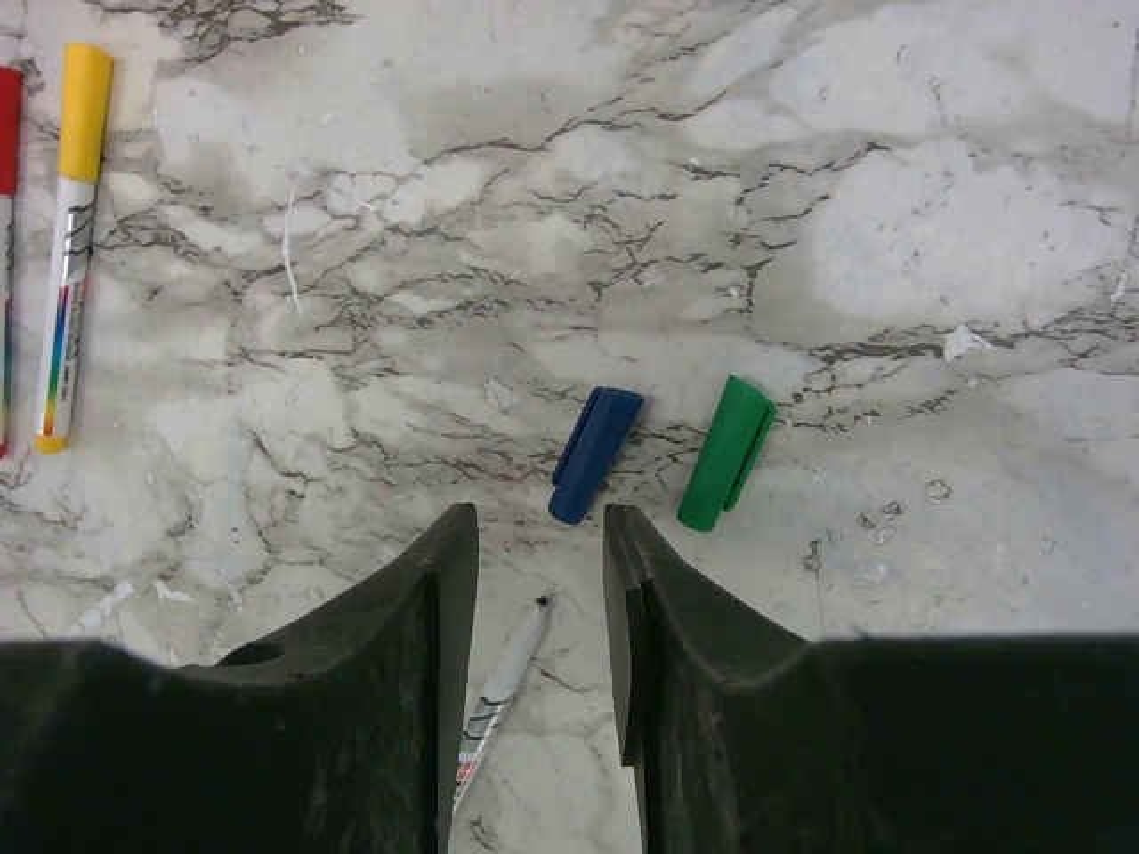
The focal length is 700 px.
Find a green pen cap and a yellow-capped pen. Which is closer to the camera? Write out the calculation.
Green pen cap: pixel (744, 413), depth: about 17.8 cm
Yellow-capped pen: pixel (84, 63), depth: about 21.8 cm
Comparison: 17.8 < 21.8
Closer to the camera: green pen cap
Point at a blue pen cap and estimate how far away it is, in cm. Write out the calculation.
Location: (611, 410)
Endpoints: (556, 518), (621, 390)
Span in pixels = sqrt((621 - 556)^2 + (518 - 390)^2) = 144 px
Physical span: about 4.1 cm
Depth = focal length * physical span / span in pixels = 700 * 4.1 / 144 = 19.9 cm
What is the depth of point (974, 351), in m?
0.17
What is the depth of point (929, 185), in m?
0.17
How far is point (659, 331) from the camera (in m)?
0.19
